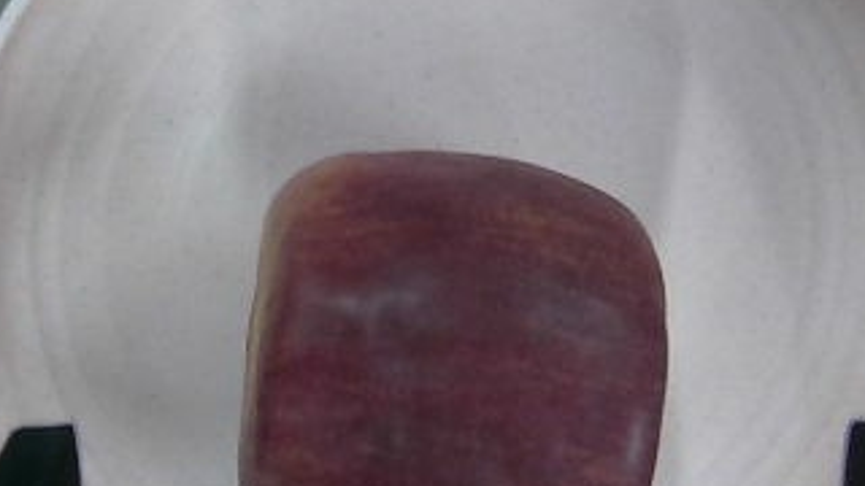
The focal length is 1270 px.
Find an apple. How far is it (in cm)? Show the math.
Location: (458, 371)
Opposite edges: (249, 355), (660, 403)
Size in the image = √((660 - 249)² + (403 - 355)²) = 414 px
Real size ≈ 6.1 cm
Distance from the camera = focal length × real size / size in the image = 1270 × 6.1 / 414 = 18.7 cm
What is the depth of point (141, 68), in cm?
23.6
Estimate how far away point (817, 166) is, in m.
0.246
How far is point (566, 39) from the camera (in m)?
0.241
